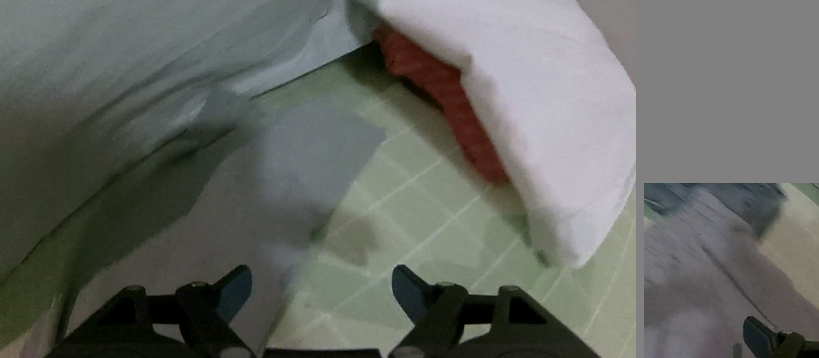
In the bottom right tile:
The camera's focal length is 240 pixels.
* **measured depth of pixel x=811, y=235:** 0.356 m
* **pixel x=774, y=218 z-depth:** 0.344 m
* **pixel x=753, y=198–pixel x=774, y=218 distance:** 0.048 m
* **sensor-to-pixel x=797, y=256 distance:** 0.317 m
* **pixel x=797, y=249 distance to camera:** 0.325 m
